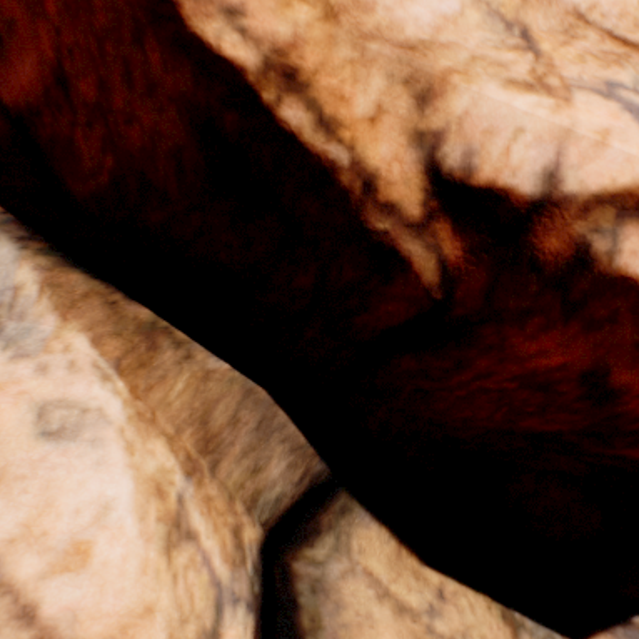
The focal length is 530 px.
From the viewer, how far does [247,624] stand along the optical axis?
10.9 ft

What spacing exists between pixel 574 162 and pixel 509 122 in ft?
1.61

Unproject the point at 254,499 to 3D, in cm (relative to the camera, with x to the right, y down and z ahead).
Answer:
(-47, 140, 421)

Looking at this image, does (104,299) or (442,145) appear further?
(104,299)

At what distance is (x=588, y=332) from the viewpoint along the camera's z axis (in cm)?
337

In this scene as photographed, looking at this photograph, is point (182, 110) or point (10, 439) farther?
point (182, 110)

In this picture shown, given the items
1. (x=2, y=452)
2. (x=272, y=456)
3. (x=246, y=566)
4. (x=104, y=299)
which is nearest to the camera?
(x=2, y=452)

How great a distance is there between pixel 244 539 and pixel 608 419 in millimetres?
2820

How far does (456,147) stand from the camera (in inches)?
133

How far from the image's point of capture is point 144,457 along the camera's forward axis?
11.4 feet

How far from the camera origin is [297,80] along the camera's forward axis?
341 cm

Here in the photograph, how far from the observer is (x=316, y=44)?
11.2 feet

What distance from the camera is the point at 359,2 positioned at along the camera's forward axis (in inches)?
138

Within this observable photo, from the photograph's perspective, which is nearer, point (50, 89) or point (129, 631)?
point (129, 631)

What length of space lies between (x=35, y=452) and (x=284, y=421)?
68.4 inches

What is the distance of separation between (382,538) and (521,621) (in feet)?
5.13

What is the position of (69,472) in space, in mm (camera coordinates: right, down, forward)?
(-1324, 841, 3128)

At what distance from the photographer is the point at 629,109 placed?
137 inches

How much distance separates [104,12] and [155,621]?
129 inches

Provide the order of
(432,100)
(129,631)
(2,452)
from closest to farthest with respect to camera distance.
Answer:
(129,631) → (2,452) → (432,100)

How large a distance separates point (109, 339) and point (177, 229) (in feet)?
3.18

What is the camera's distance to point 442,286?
3489 millimetres

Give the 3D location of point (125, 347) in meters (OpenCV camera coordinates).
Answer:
(-1.27, 0.20, 3.86)
